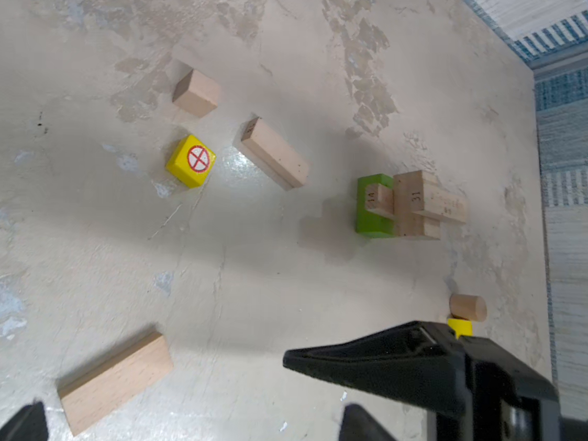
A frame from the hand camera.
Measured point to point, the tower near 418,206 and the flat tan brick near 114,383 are 28 cm apart.
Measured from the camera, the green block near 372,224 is 42 cm away.
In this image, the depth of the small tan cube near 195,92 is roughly 26 cm.
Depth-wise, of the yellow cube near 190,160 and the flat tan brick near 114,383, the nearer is the flat tan brick.
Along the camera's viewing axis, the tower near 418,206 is 36 cm out.
